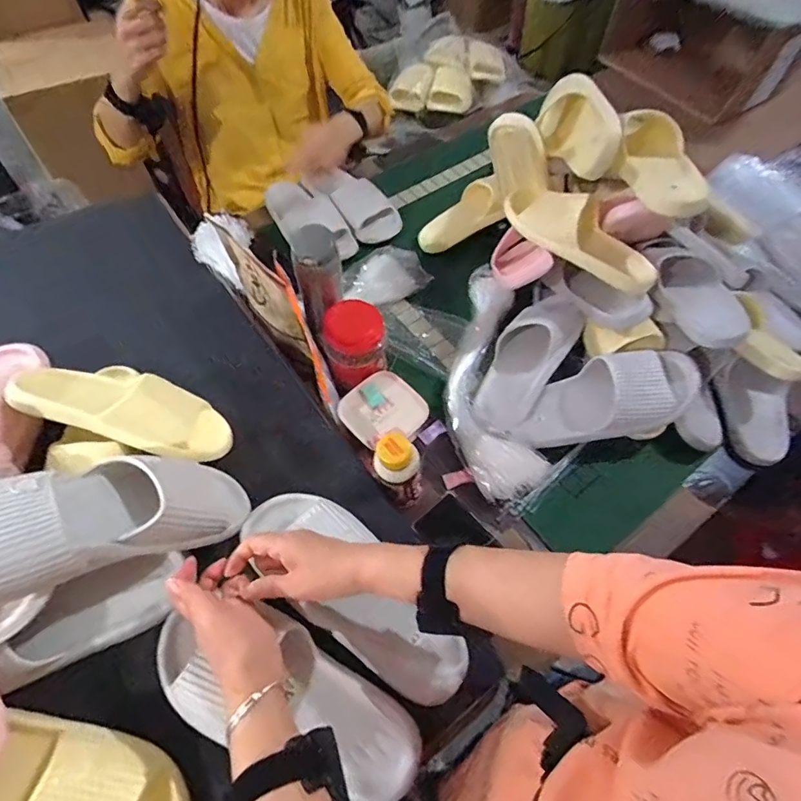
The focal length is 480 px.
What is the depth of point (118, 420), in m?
0.533
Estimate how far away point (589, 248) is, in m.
0.705
